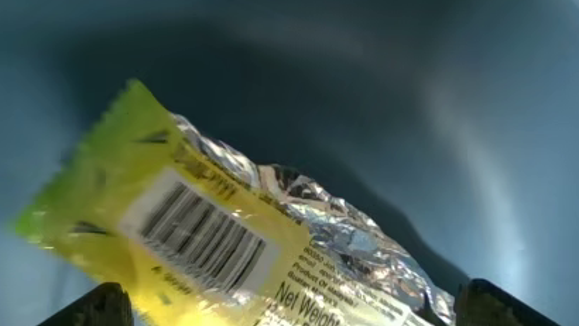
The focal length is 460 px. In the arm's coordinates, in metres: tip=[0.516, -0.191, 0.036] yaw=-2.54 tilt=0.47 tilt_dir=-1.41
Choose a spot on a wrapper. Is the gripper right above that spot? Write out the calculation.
Wrapper: pixel (260, 270)
Where the gripper would land: (279, 294)
Gap right in the image ≈ -0.004 m
Gap up in the image ≈ 0.005 m
Image right, in the arm's axes = (cos(yaw), sin(yaw)) = (cos(-2.54), sin(-2.54)) = (-0.824, -0.566)
Image up, in the arm's axes = (-sin(yaw), cos(yaw)) = (0.566, -0.824)
Move = gap right * image right + gap up * image up = -0.004 * (-0.824, -0.566) + 0.005 * (0.566, -0.824) = (0.006, -0.002) m
Target = tip + move = (0.516, -0.191) + (0.006, -0.002) = (0.522, -0.193) m
Length of the move = sqrt(0.006^2 + (-0.002)^2) = 0.006 m
Lined up (within 0.02 m)? 0.006 < 0.02, so yes
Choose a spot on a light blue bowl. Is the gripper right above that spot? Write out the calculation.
Light blue bowl: pixel (332, 20)
Where the gripper would land: (279, 294)
Gap right in the image ≈ 0.020 m
Gap up in the image ≈ 0.068 m
Image right, in the arm's axes = (cos(yaw), sin(yaw)) = (cos(-2.54), sin(-2.54)) = (-0.824, -0.566)
Image up, in the arm's axes = (-sin(yaw), cos(yaw)) = (0.566, -0.824)
Move = gap right * image right + gap up * image up = 0.020 * (-0.824, -0.566) + 0.068 * (0.566, -0.824) = (0.022, -0.067) m
Target = tip + move = (0.516, -0.191) + (0.022, -0.067) = (0.538, -0.258) m
Length of the move = sqrt(0.022^2 + (-0.067)^2) = 0.071 m
Lined up (within 0.02 m)? 0.071 >= 0.02, so no
